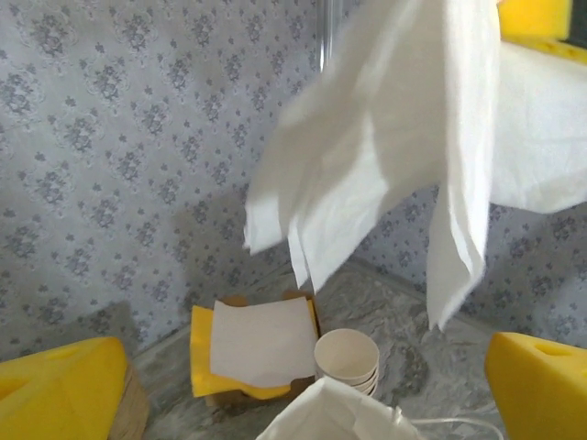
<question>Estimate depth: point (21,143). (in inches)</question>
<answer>18.6in, roughly.</answer>
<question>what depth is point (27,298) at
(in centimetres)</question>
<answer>It's about 53.5cm away.</answer>
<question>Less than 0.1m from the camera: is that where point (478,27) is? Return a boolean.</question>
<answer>false</answer>
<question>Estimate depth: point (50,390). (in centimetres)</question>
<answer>The camera is 6.8cm from point (50,390).</answer>
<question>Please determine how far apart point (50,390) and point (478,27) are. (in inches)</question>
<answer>approx 7.4in</answer>
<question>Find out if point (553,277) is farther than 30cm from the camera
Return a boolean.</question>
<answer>true</answer>
